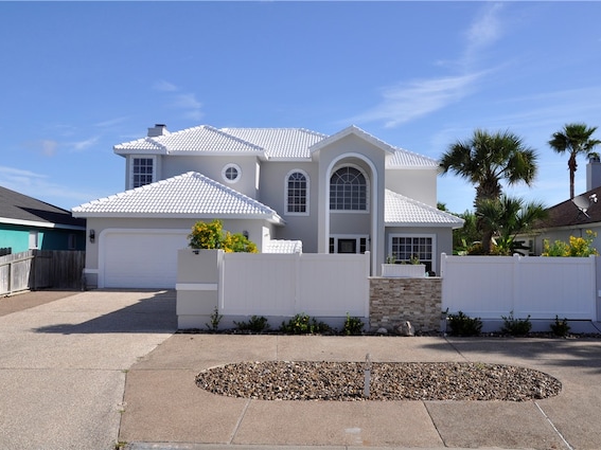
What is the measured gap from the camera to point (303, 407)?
6880 mm

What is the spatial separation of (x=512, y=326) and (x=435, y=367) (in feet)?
13.8

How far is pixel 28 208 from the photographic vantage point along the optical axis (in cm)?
2473

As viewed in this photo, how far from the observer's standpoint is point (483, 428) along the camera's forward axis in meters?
6.14

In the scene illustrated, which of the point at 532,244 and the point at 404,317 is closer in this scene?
the point at 404,317

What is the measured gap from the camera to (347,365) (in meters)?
8.99

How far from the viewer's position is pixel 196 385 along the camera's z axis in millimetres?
7810

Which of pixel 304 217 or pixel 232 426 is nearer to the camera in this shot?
pixel 232 426

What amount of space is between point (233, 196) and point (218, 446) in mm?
15847

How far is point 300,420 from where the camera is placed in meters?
6.39

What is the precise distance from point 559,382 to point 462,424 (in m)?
2.65

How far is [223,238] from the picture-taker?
1283 cm

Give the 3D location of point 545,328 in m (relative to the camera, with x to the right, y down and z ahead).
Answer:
(5.68, 2.41, 12.33)

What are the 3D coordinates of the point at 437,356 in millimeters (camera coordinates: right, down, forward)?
(2515, 2417, 9809)

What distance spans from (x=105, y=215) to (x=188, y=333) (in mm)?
9530

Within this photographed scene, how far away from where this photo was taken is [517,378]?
26.9 feet

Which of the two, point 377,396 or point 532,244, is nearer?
point 377,396

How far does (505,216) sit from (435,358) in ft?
39.2

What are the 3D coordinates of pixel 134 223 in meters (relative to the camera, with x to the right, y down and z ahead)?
(-6.20, -0.04, 20.12)

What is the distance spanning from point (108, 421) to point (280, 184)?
18.9m

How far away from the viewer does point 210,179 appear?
23.1 metres

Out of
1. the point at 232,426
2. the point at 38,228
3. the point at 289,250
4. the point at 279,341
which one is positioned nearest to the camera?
the point at 232,426

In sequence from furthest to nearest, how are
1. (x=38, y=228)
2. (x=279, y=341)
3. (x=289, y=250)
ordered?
(x=38, y=228) → (x=289, y=250) → (x=279, y=341)
